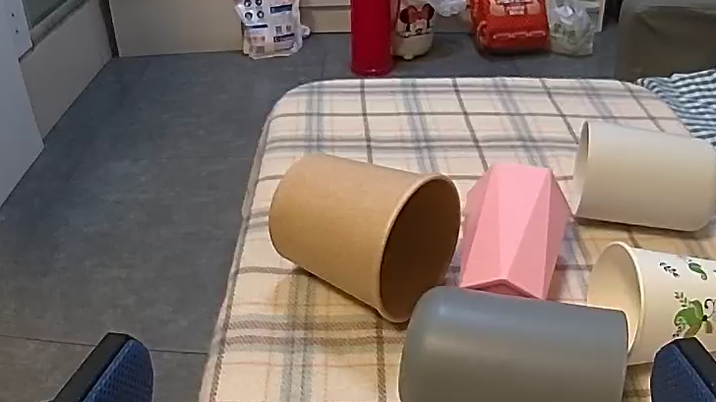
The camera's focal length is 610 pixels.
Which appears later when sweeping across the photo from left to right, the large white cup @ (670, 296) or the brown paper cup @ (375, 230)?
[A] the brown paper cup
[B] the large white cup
B

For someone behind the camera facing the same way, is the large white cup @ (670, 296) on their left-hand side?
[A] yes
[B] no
B

